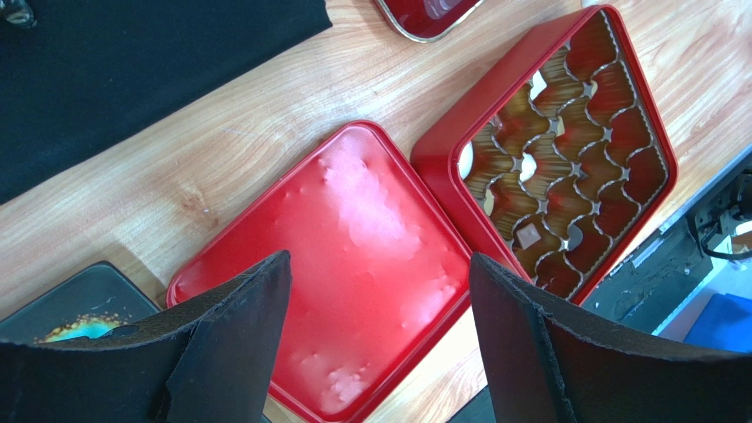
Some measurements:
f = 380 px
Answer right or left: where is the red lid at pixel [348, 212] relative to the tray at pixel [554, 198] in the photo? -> left
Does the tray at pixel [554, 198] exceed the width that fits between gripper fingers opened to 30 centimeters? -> nope
